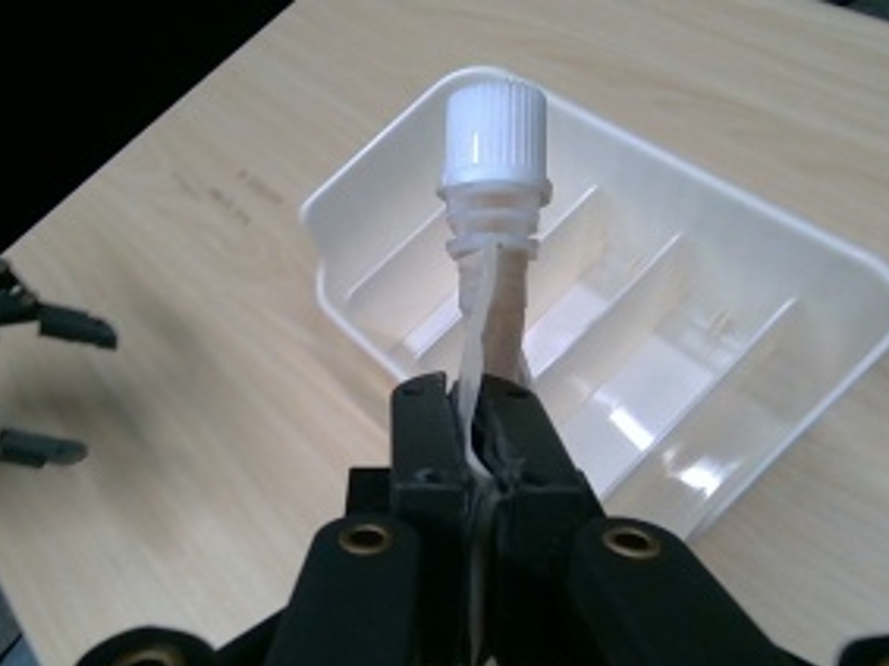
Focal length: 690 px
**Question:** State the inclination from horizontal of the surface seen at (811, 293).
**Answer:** 85°

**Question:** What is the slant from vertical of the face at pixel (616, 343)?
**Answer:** 5°

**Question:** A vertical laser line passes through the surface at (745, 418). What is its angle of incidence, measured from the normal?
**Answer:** 2°

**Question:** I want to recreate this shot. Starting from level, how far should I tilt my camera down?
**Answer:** 58°

